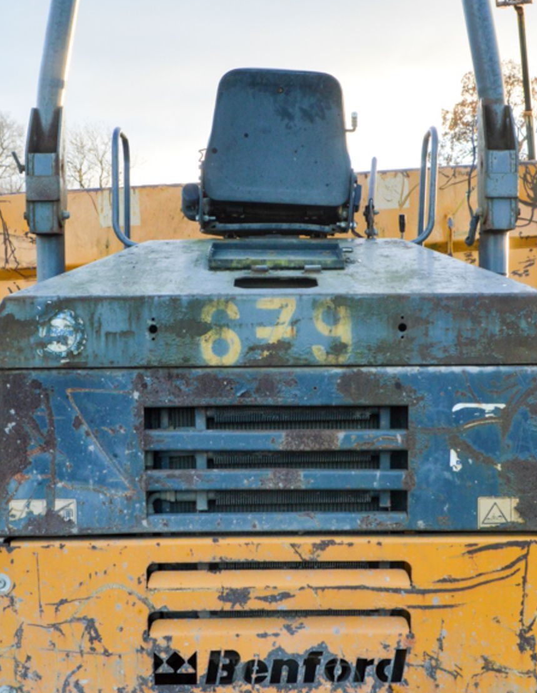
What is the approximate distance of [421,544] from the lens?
217cm

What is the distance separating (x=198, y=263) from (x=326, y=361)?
0.68 meters

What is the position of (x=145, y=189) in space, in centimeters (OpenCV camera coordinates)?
(-70, -90, 557)

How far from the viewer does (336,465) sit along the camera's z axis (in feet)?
7.33

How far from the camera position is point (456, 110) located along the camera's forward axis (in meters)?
33.7

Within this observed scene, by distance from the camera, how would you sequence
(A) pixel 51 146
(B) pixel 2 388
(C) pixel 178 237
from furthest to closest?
1. (C) pixel 178 237
2. (A) pixel 51 146
3. (B) pixel 2 388

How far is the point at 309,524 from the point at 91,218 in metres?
4.14

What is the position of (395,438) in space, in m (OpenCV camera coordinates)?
(0.28, 0.20, 2.17)

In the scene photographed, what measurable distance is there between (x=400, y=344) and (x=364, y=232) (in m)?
2.04

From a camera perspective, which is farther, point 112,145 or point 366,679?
point 112,145

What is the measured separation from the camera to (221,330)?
7.08ft

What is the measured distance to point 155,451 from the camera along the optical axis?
7.19 ft

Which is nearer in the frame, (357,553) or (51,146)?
(357,553)

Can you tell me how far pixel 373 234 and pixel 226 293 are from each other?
49.4 inches

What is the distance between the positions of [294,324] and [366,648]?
73 centimetres

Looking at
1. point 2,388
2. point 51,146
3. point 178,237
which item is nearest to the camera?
point 2,388

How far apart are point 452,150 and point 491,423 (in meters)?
29.4

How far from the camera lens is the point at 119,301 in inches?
85.0

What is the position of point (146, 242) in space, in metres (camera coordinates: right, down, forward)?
(-0.40, -0.34, 3.19)

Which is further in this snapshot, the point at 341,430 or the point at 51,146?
the point at 51,146

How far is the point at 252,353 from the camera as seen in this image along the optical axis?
216cm

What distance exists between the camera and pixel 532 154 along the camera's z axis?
1320 inches

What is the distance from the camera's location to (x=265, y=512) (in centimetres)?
221
